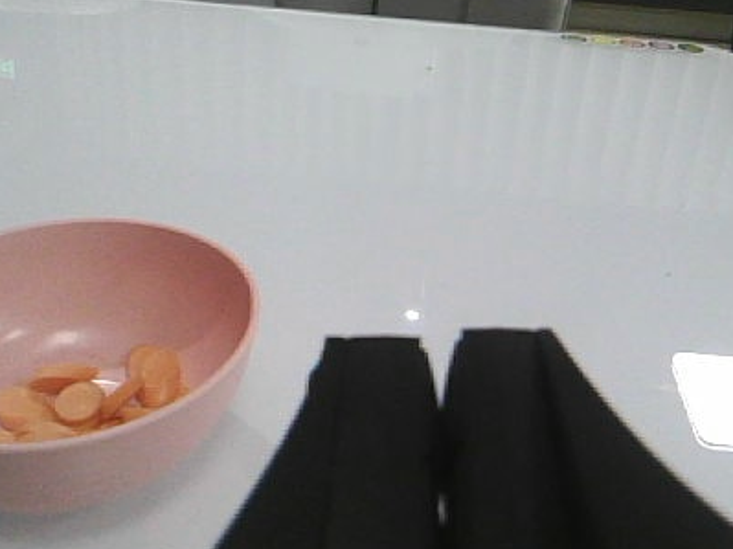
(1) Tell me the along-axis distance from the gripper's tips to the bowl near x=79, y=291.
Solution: About 22.9 cm, forward only.
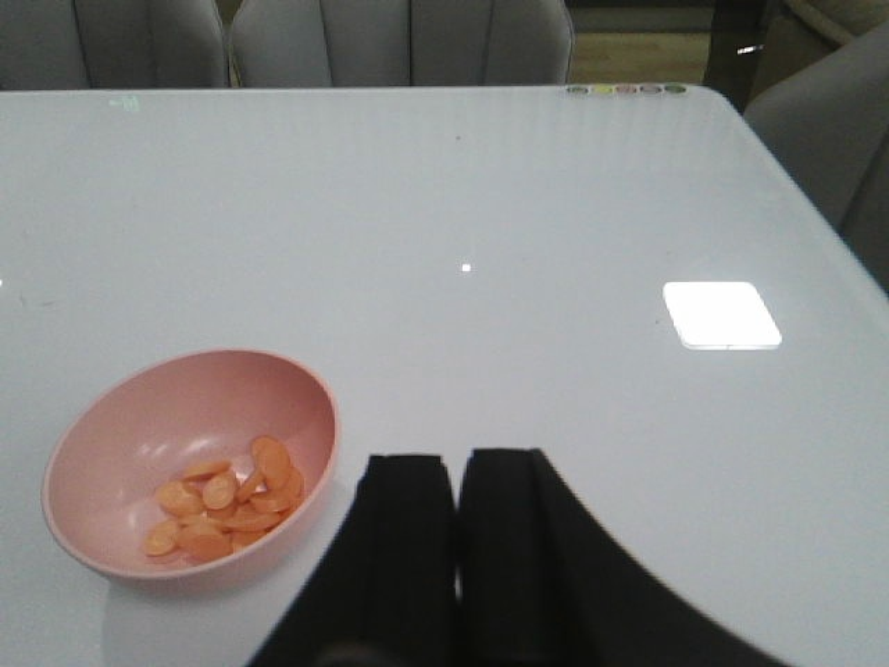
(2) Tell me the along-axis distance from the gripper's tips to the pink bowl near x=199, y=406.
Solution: About 23.1 cm, forward only.
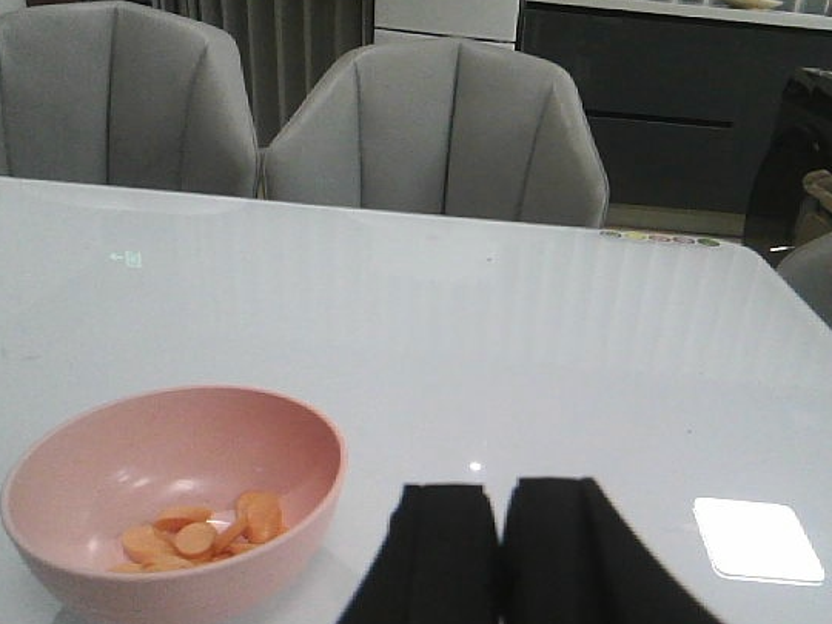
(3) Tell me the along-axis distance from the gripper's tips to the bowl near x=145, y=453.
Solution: About 21.7 cm, forward only.
